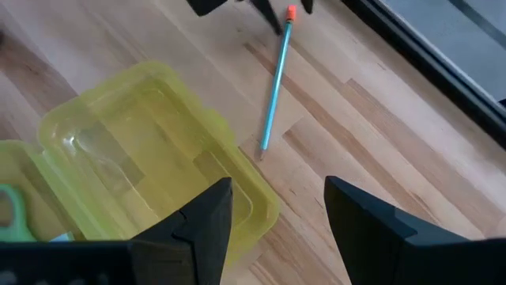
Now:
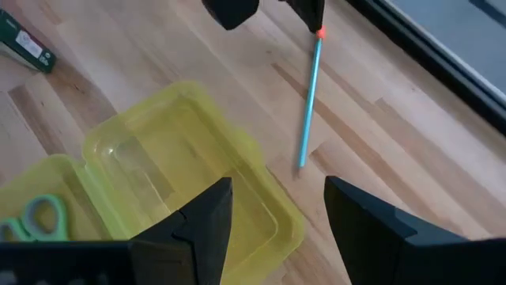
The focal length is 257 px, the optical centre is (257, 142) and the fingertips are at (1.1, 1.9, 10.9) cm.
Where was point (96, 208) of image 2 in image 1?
[58, 197]
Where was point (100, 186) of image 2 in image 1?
[61, 172]
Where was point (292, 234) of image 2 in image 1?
[267, 215]
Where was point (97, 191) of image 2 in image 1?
[58, 178]
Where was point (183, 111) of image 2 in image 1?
[150, 92]
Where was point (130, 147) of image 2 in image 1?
[94, 130]
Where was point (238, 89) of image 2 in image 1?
[209, 69]
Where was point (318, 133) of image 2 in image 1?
[291, 113]
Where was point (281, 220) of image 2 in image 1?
[255, 200]
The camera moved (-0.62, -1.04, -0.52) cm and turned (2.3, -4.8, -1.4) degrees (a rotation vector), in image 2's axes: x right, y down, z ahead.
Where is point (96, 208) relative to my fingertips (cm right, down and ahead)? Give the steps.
In image 1: (58, 197)
Lens distortion: small
Without the rotation = (58, 197) rotated by (-2.3, 4.8, 1.4) degrees = (88, 200)
Parallax in x = 88 − 96 = -8 px, too small to triangulate
Estimated depth ≈ 26.0 cm
Right of the camera = (x − centre x) × depth / focal length = (96 − 257) × 26.0 / 257 = -16.3 cm
Down from the camera = (y − centre y) × depth / focal length = (208 − 142) × 26.0 / 257 = 6.7 cm
Offset = (right, down, depth) − fingertips = (-16.3, 6.7, 26.0) − (1.1, 1.9, 10.9) = (-17.4, 4.8, 15.1) cm
Between the fingers? no
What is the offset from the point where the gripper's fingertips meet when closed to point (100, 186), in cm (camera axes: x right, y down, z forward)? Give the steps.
In image 1: (61, 172)
Lens distortion: small
Without the rotation = (61, 172) rotated by (-2.3, 4.8, 1.4) degrees = (91, 176)
Parallax in y = 176 − 186 = -10 px
Pixels from centre = 176 − 142 = 34 px
Depth = (focal length × move down − pixels from centre × move ahead) / parallax = (257 × (-1.04) − 34 × (-0.52)) / (-10) = (-267.28 − (-17.68)) / (-10) = -249.6 / (-10) = 25.0 cm
Right of the camera = (x − centre x) × depth / focal length = (100 − 257) × 25.0 / 257 = -15.3 cm
Down from the camera = (y − centre y) × depth / focal length = (186 − 142) × 25.0 / 257 = 4.3 cm
Offset = (right, down, depth) − fingertips = (-15.3, 4.3, 25.0) − (1.1, 1.9, 10.9) = (-16.4, 2.4, 14.1) cm
Between the fingers? no
